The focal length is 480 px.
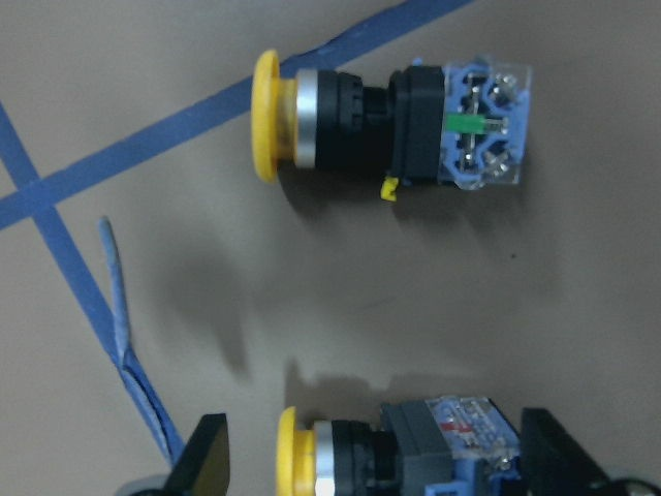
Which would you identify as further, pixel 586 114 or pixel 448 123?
pixel 586 114

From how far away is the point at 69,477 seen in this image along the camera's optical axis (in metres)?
0.19

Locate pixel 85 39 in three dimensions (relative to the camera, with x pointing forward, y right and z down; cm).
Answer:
(16.2, -8.4, -7.1)

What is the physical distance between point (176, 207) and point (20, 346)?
8.3cm

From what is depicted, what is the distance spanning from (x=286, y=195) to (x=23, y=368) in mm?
122

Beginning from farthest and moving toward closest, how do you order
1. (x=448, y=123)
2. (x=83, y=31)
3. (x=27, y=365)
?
(x=27, y=365), (x=83, y=31), (x=448, y=123)

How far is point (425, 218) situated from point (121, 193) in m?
0.11

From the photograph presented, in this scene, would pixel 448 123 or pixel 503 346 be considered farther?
pixel 503 346

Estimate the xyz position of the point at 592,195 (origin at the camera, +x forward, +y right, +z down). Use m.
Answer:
(0.167, 0.090, -0.019)

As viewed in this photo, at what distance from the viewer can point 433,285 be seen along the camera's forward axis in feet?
0.57

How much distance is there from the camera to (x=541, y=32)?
0.518 feet

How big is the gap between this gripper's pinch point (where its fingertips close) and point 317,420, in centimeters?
3.2

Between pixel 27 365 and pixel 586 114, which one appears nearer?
pixel 586 114

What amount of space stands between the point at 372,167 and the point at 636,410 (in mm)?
139

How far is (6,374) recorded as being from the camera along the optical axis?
0.605 ft

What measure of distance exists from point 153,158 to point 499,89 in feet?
0.38

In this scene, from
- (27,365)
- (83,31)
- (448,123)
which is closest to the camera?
(448,123)

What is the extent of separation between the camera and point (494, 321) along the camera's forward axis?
176 mm

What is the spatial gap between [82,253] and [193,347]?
53 millimetres

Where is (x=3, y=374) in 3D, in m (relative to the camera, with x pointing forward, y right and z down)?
(0.184, -0.127, 0.048)

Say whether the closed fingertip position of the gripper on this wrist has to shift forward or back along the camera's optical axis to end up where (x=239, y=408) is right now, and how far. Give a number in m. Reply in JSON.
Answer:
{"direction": "forward", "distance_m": 0.024}

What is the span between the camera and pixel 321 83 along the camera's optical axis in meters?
0.13

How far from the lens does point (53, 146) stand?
0.552ft

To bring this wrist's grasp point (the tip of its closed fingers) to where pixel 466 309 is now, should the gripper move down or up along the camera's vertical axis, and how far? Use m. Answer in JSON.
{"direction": "up", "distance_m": 0.036}

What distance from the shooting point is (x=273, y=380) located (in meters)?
0.18

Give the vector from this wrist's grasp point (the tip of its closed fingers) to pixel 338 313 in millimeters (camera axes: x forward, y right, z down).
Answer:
(16, -11, -34)

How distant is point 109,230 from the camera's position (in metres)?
0.17
